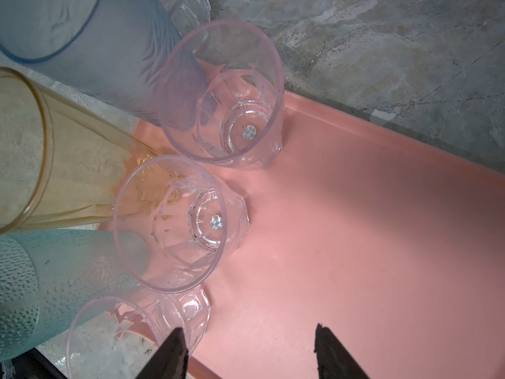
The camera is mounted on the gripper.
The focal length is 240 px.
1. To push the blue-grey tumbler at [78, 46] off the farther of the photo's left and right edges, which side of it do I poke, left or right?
Left.
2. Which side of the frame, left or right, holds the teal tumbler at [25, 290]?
Left.
